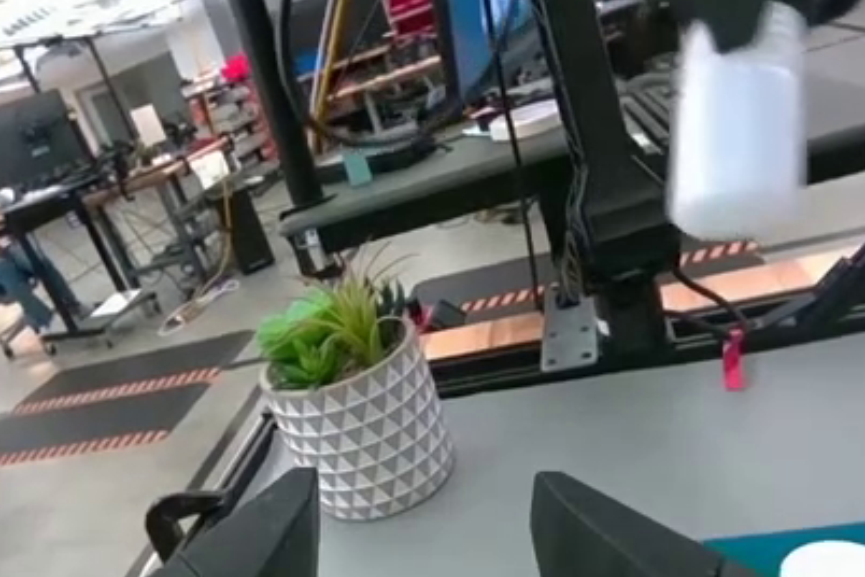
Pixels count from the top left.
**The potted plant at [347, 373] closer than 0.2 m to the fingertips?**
no

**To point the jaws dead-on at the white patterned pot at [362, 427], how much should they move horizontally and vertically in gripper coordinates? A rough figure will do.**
To line the gripper up with the white patterned pot at [362, 427] in its own frame, it should move 0.01 m to the left and 0.15 m down.

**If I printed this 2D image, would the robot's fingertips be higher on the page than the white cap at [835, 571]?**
Yes.

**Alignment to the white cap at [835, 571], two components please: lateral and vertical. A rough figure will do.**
Jog 0.19 m to the right and 0.12 m down.

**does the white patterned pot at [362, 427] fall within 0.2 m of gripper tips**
no

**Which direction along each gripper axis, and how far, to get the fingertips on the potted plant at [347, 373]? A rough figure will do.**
Measured from the fingertips in the gripper frame, the potted plant at [347, 373] lies 0.02 m to the left, 0.12 m down and 0.39 m forward.

